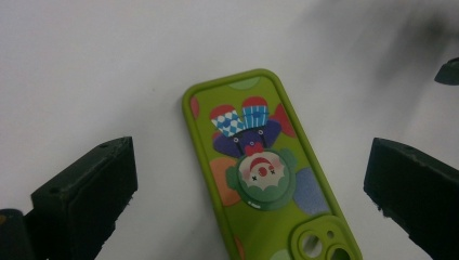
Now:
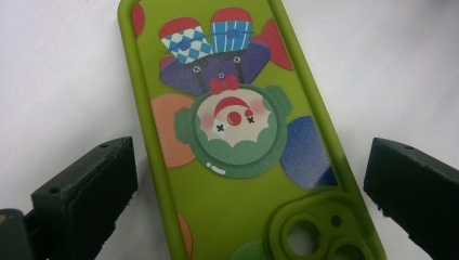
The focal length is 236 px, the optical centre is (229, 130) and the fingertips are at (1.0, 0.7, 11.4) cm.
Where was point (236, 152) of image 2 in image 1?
[265, 193]
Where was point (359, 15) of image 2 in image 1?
[333, 94]
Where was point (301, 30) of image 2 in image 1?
[298, 109]
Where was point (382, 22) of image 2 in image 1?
[348, 98]
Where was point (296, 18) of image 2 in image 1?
[294, 98]
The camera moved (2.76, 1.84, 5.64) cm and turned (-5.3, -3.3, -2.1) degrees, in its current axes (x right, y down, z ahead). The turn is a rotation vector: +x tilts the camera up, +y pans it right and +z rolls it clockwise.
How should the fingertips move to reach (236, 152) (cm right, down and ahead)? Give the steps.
Match in image 1: (265, 193)
Lens distortion: small
With the camera's turn undone = (265, 193) rotated by (5.3, 3.3, 2.1) degrees = (276, 172)
Disparity in x = 276 - 236 = 40 px
Pixels from centre = 276 - 229 = 47 px
Depth = (focal length * move right - pixels from centre * move ahead) / disparity = (236 * 2.76 - 47 * 5.64) / 40 = (651.36 - 265.08) / 40 = 386.28 / 40 = 9.7 cm
Right of the camera = (x - centre x) * depth / focal length = (236 - 229) * 9.7 / 236 = 0.3 cm
Down from the camera = (y - centre y) * depth / focal length = (152 - 130) * 9.7 / 236 = 0.9 cm
Offset = (right, down, depth) - fingertips = (0.3, 0.9, 9.7) - (1.0, 0.7, 11.4) = (-0.7, 0.2, -1.7) cm
Between the fingers? yes
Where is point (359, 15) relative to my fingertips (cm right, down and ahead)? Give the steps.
Match in image 1: (333, 94)
Lens distortion: small
With the camera's turn undone = (333, 94) rotated by (5.3, 3.3, 2.1) degrees = (354, 74)
Disparity in y = 74 - 15 = 59 px
Pixels from centre = 74 - 130 = -56 px
Depth = (focal length * move down - pixels from centre * move ahead) / disparity = (236 * 1.84 - (-56) * 5.64) / 59 = (434.24 - (-315.84)) / 59 = 750.08 / 59 = 12.7 cm
Right of the camera = (x - centre x) * depth / focal length = (359 - 229) * 12.7 / 236 = 7.0 cm
Down from the camera = (y - centre y) * depth / focal length = (15 - 130) * 12.7 / 236 = -6.2 cm
Offset = (right, down, depth) - fingertips = (7.0, -6.2, 12.7) - (1.0, 0.7, 11.4) = (6.0, -6.9, 1.3) cm
Between the fingers? no
